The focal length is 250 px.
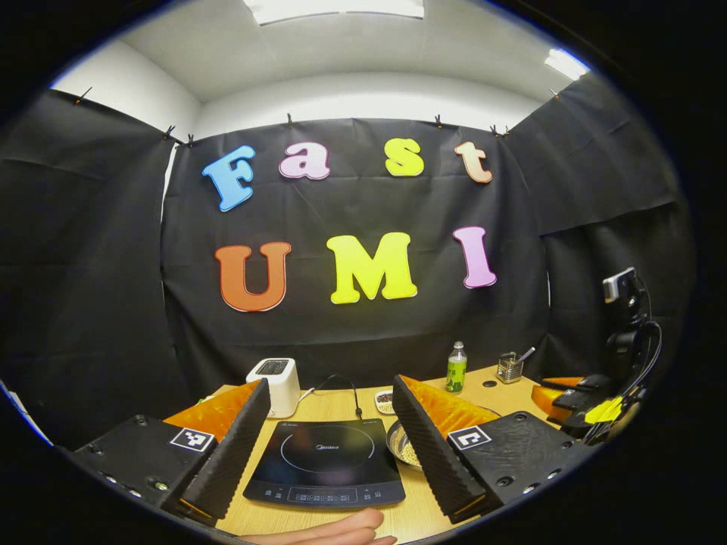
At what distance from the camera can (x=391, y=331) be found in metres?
0.92

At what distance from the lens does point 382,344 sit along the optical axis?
0.91 meters

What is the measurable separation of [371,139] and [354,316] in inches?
37.34

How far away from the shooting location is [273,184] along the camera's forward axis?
0.93m

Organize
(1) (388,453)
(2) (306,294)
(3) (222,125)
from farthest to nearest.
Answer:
1. (3) (222,125)
2. (2) (306,294)
3. (1) (388,453)

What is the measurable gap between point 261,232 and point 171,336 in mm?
624

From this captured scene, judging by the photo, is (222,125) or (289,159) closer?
(289,159)

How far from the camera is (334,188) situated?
3.168ft

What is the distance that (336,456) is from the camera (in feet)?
1.15

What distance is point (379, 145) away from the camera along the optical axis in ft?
3.39

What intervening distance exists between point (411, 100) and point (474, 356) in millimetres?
1719

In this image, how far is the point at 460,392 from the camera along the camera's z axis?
63.1 centimetres

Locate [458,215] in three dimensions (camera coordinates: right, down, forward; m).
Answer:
(0.444, -0.297, 1.032)

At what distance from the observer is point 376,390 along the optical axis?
0.75 meters

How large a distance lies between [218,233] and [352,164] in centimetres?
67.9

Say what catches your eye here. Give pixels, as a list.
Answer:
- cooktop (326,462)

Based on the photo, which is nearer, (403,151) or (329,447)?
(329,447)

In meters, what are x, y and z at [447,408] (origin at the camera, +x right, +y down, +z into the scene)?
(0.045, 0.077, 0.099)
